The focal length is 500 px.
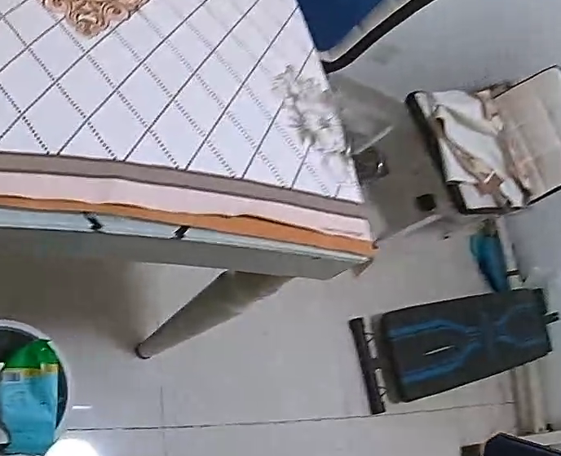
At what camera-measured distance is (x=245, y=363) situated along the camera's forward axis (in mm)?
1319

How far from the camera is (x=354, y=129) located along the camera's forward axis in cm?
183.5

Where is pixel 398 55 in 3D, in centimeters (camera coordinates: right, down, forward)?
(52.1, -74.0, 201.9)

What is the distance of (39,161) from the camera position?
45.4 cm

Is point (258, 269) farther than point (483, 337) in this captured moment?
No

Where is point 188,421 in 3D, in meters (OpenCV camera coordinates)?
(-0.218, 0.472, 1.158)

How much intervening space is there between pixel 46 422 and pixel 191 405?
49.8 cm

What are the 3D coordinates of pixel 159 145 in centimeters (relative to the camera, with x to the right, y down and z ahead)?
(-12.8, -9.3, 54.3)

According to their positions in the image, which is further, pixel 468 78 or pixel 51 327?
pixel 468 78

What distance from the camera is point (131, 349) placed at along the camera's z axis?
45.41 inches

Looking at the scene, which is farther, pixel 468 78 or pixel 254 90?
pixel 468 78

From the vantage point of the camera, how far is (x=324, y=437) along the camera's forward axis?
1.369 meters

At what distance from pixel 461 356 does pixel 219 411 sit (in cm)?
89.3

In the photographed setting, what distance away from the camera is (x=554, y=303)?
2005 mm

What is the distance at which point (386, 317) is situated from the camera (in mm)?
1601

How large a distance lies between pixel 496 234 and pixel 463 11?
3.325 feet

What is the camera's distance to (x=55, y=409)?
0.737 m

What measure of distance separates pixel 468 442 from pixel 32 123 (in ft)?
6.116

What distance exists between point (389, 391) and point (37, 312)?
3.679 ft

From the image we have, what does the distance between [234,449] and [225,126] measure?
899 mm

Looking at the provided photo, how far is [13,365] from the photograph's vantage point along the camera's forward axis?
0.741m

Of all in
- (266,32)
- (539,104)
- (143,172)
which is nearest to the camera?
(143,172)

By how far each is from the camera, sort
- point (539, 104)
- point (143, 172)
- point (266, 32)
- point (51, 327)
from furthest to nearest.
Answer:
1. point (539, 104)
2. point (51, 327)
3. point (266, 32)
4. point (143, 172)
